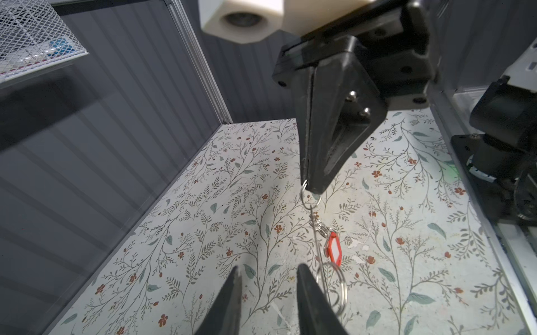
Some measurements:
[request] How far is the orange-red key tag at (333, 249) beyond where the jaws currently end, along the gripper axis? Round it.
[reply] Around 17 cm forward.
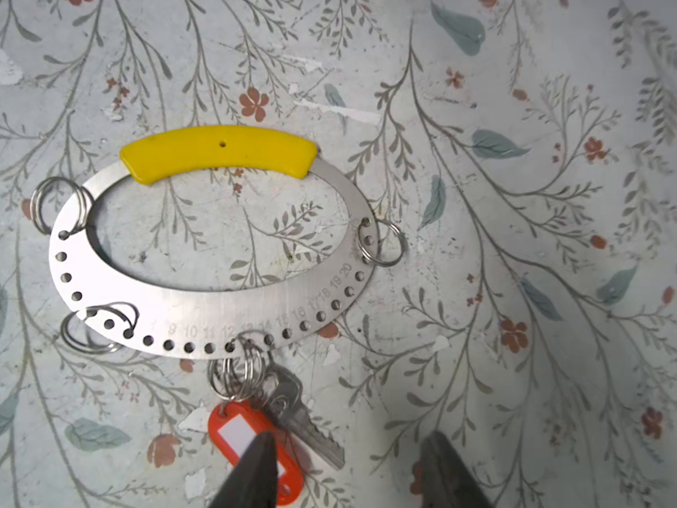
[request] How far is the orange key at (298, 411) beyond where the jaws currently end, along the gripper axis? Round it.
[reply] Around 6 cm forward.
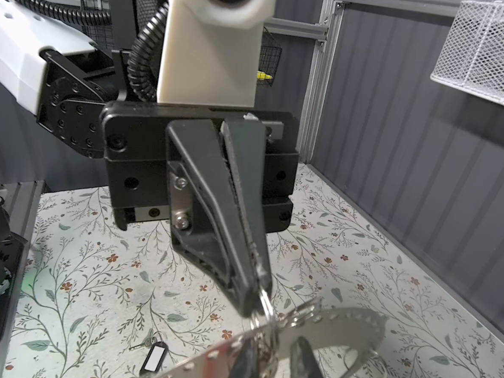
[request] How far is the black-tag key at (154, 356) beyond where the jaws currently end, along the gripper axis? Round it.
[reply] Around 19 cm forward.
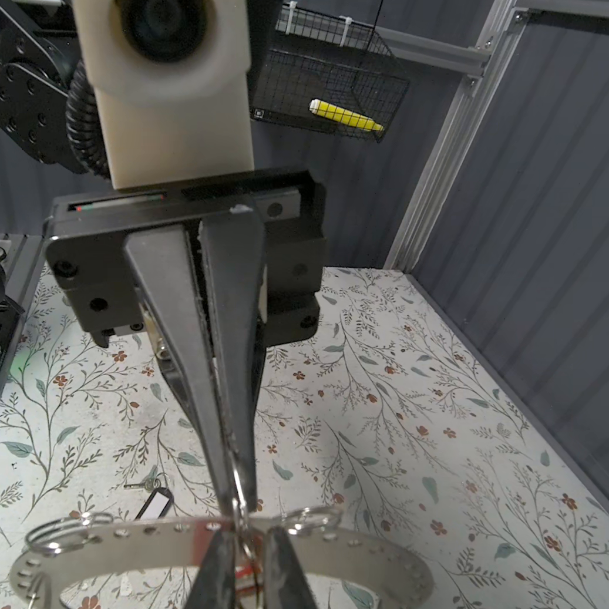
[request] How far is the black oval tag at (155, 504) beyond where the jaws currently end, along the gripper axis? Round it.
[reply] Around 21 cm forward.
